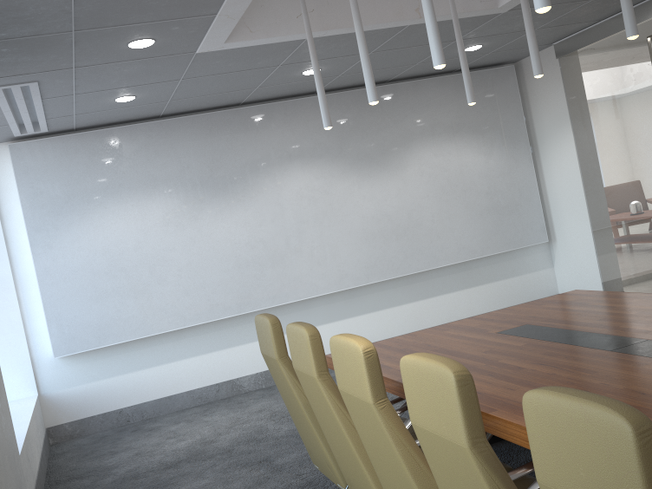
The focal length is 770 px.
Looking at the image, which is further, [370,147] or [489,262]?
[489,262]

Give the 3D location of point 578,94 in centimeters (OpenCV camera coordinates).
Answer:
(314, -186, 961)

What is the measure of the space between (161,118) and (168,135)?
327mm

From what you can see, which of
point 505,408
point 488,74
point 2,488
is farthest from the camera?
point 488,74

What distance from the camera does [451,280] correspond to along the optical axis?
1041cm

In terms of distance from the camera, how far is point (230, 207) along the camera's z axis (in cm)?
928

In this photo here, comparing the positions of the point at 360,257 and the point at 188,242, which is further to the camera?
the point at 360,257

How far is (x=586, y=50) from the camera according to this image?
9.32m

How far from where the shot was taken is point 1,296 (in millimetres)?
8616

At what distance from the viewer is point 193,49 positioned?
632 centimetres

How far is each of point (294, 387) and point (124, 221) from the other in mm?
4870

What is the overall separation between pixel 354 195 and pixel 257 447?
3.86 meters

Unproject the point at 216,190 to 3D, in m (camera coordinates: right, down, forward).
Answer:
(-1.32, -0.65, 9.24)

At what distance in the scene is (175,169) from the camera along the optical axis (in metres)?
9.10

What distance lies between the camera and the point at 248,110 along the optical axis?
9389 mm

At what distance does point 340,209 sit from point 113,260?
285cm

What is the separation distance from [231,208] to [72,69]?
3418 millimetres

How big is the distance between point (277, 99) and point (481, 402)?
6592mm

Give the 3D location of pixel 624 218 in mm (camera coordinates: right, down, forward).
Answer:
(3582, -307, 9298)

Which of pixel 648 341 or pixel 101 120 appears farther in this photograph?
pixel 101 120

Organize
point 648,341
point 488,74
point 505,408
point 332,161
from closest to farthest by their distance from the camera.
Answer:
point 505,408 < point 648,341 < point 332,161 < point 488,74

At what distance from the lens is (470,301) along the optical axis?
10.5 m

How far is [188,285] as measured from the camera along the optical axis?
29.9 feet
